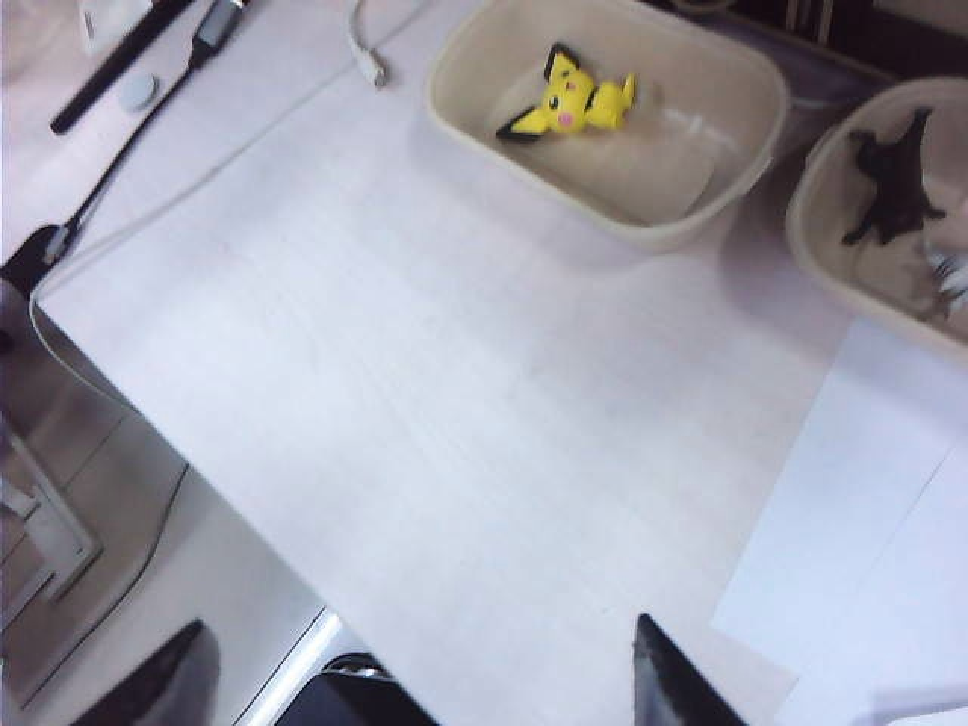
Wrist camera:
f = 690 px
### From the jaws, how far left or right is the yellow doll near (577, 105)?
1.9 inches right.

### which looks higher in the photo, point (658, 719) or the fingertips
The fingertips are higher in the photo.

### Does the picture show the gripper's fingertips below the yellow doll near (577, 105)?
Yes.

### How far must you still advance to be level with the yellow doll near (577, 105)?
Close to 13.1 inches.

